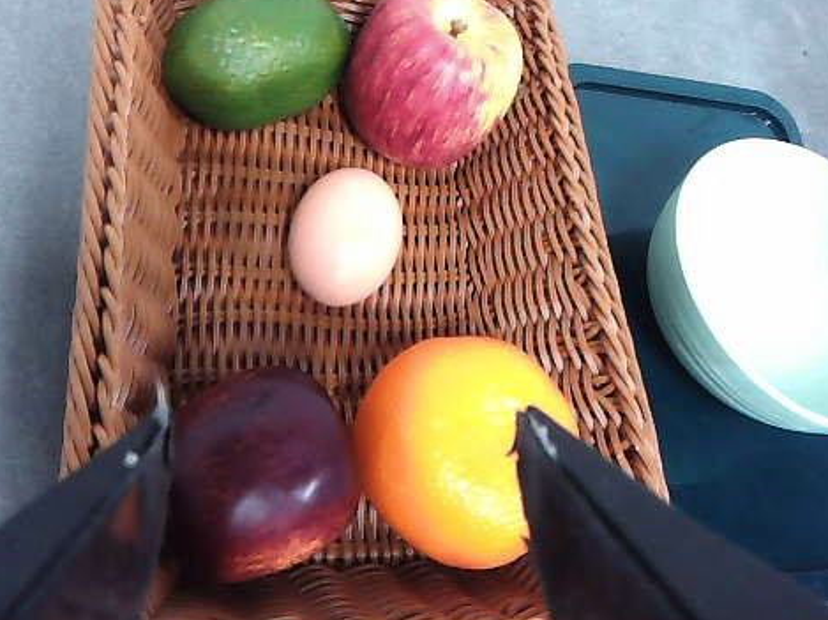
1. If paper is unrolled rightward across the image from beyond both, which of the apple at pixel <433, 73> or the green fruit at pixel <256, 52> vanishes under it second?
the apple
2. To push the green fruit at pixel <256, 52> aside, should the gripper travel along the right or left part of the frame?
left
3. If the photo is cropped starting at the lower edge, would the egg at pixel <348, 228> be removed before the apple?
yes
